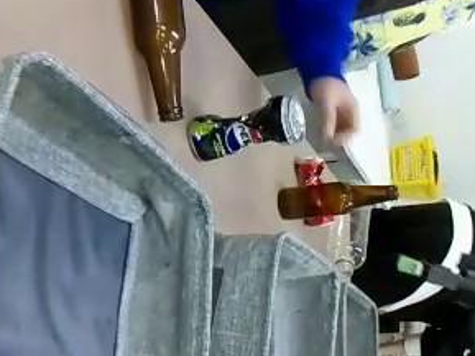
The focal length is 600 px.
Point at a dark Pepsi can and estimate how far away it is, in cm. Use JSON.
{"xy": [249, 132], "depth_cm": 67.1}
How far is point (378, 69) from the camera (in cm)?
198.0
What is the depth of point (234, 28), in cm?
125.1
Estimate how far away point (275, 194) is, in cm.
93.4
